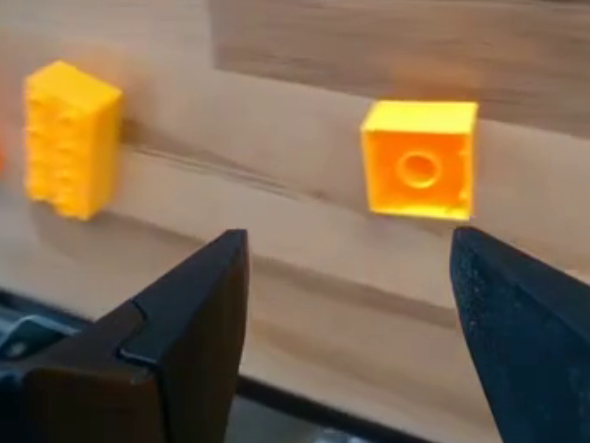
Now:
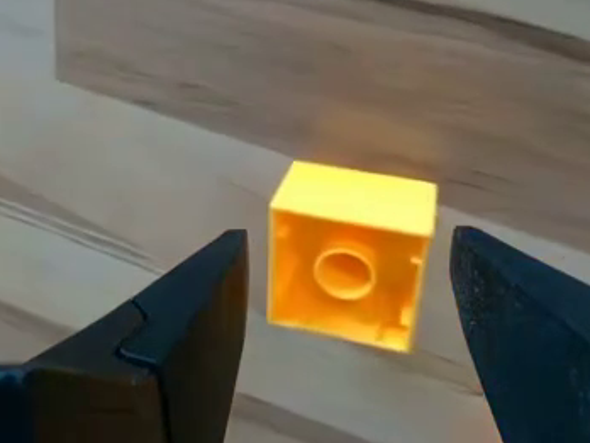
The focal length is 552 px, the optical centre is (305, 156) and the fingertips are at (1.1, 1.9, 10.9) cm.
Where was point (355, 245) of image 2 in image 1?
[423, 148]
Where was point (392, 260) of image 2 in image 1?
[449, 155]
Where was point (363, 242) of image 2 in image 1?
[428, 145]
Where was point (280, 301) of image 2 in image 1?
[377, 195]
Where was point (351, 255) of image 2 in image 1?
[421, 156]
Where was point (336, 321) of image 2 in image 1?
[417, 205]
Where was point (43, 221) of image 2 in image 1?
[210, 169]
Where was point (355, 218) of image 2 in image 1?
[415, 126]
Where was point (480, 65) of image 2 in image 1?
[497, 16]
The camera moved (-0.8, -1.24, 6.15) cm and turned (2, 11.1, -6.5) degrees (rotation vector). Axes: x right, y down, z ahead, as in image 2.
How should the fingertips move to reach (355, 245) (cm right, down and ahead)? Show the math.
Match in image 1: (423, 148)
Lens distortion: small
With the camera's turn undone = (423, 148) rotated by (-2, -11.1, 6.5) degrees = (314, 174)
Shift in y = 174 - 245 = -71 px
Pixels from centre = 174 - 156 = 18 px
Depth = (focal length * move down - pixels from centre * move ahead) / shift = (552 * (-1.24) - 18 * 6.15) / (-71) = (-684.48 - 110.7) / (-71) = -795.18 / (-71) = 11.2 cm
Right of the camera = (x - centre x) * depth / focal length = (355 - 305) * 11.2 / 552 = 1.0 cm
Down from the camera = (y - centre y) * depth / focal length = (245 - 156) * 11.2 / 552 = 1.8 cm
From the fingertips = (right, down, depth) - fingertips = (1.0, 1.8, 11.2) - (1.1, 1.9, 10.9) = (-0.1, -0.1, 0.3) cm
Would closing now pinch that exact spot? yes
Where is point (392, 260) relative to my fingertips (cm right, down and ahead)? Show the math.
Match in image 1: (449, 155)
Lens distortion: small
With the camera's turn undone = (449, 155) rotated by (-2, -11.1, 6.5) degrees = (337, 184)
Shift in y = 184 - 260 = -76 px
Pixels from centre = 184 - 156 = 28 px
Depth = (focal length * move down - pixels from centre * move ahead) / shift = (552 * (-1.24) - 28 * 6.15) / (-76) = (-684.48 - 172.2) / (-76) = -856.68 / (-76) = 11.3 cm
Right of the camera = (x - centre x) * depth / focal length = (392 - 305) * 11.3 / 552 = 1.8 cm
Down from the camera = (y - centre y) * depth / focal length = (260 - 156) * 11.3 / 552 = 2.1 cm
From the fingertips = (right, down, depth) - fingertips = (1.8, 2.1, 11.3) - (1.1, 1.9, 10.9) = (0.7, 0.2, 0.4) cm
Would closing now pinch that exact spot? yes
